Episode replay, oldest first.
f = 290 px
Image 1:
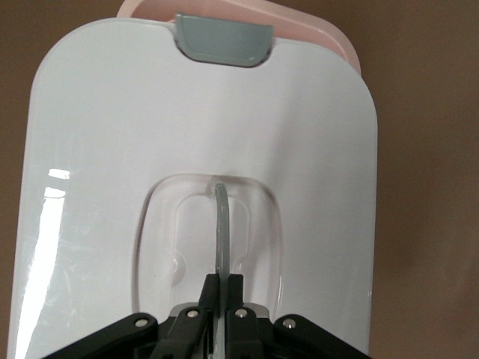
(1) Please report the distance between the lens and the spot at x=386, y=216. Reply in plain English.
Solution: Close to 40.0 centimeters.
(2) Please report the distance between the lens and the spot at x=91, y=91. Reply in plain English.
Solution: Maybe 18.0 centimeters.
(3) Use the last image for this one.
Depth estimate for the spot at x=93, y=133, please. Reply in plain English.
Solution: Estimated at 18.1 centimeters.
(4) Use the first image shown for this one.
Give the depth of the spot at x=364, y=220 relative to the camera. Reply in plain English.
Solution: It's 20.4 centimeters away.
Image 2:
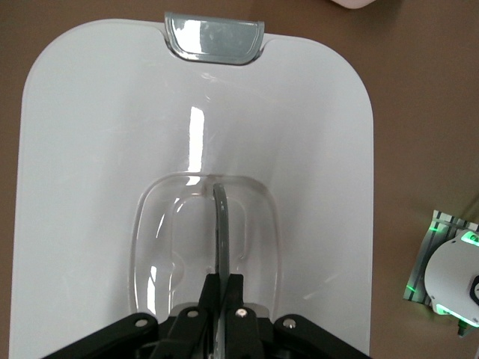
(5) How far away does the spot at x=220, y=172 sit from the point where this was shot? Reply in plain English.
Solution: The camera is 19.8 centimeters from the spot at x=220, y=172.
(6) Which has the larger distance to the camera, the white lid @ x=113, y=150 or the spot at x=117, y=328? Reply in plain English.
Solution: I'd go with the white lid @ x=113, y=150.
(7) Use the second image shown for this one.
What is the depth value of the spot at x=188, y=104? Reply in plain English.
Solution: Estimated at 19.0 centimeters.
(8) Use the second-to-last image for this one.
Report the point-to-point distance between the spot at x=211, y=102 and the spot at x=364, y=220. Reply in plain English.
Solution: roughly 13.4 centimeters
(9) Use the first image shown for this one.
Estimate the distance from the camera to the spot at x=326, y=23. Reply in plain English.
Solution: Around 26.4 centimeters.
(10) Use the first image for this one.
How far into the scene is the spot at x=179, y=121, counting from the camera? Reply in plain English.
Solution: Maybe 19.2 centimeters.
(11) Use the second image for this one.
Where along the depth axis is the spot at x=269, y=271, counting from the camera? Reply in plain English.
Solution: Roughly 20.1 centimeters.
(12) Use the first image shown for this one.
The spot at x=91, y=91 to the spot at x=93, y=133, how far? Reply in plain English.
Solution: Roughly 2.7 centimeters in a straight line.
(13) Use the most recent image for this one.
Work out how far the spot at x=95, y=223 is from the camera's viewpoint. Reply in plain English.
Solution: 18.4 centimeters, roughly.
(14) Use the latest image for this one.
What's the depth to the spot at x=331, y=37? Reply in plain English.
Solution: Around 47.0 centimeters.
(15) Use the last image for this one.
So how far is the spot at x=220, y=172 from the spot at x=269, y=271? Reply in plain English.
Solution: The distance is about 7.6 centimeters.
